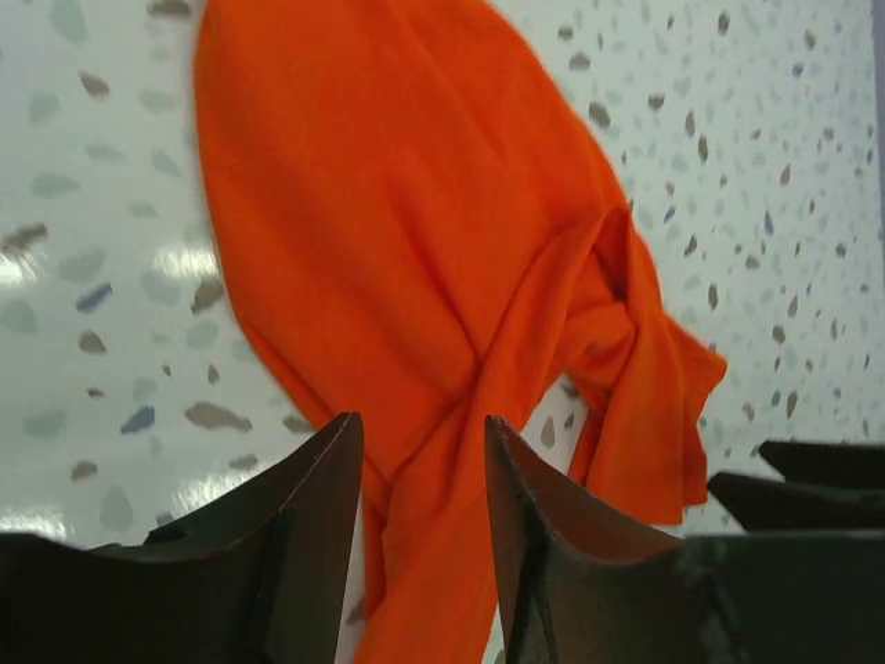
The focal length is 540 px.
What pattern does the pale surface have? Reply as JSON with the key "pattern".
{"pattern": "speckled"}
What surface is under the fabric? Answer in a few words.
A white, terrazzo-style speckled surface
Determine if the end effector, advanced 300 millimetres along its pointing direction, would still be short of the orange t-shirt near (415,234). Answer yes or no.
No.
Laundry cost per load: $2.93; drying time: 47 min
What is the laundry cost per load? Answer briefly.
$2.93
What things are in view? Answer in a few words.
Orange cloth, speckled surface, dark gripper fingers
